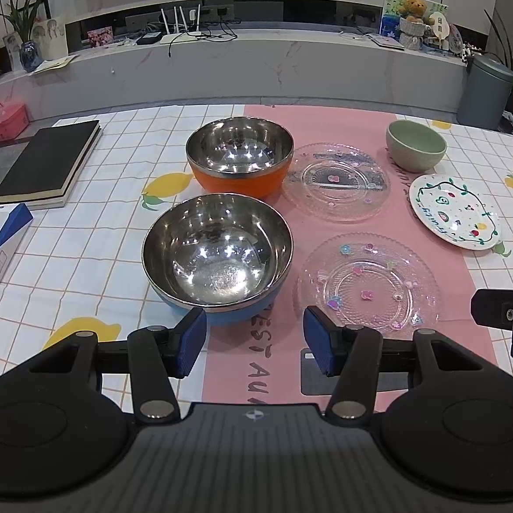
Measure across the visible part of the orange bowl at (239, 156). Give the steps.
Actual size ≈ 12.7 cm
Opposite edges: (185, 149), (291, 162)
Size in pixels = √((291 - 185)² + (162 - 149)²) = 107 px
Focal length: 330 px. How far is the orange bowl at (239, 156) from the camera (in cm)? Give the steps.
Depth = focal length · actual size / size in pixels = 330 · 12.7 / 107 = 39.2 cm
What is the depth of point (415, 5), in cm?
124.3
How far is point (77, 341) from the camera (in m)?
0.083
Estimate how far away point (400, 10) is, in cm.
131.4
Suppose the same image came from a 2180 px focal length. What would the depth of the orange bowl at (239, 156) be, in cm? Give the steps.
Depth = focal length · actual size / size in pixels = 2180 · 12.7 / 107 = 258.7 cm
